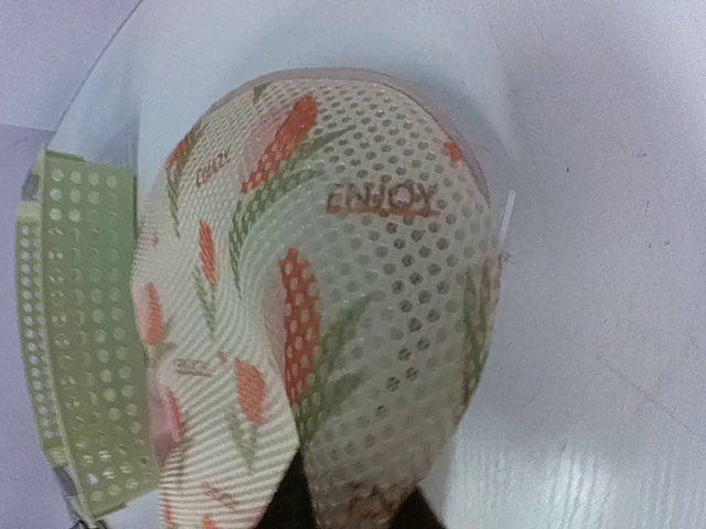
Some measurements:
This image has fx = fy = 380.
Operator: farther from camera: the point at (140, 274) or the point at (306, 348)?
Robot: point at (140, 274)
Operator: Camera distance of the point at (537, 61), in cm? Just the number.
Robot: 10.6
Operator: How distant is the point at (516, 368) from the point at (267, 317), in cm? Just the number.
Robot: 8.7
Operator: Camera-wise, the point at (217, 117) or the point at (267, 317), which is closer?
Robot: point at (267, 317)
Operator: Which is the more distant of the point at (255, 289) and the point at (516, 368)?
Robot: point at (516, 368)
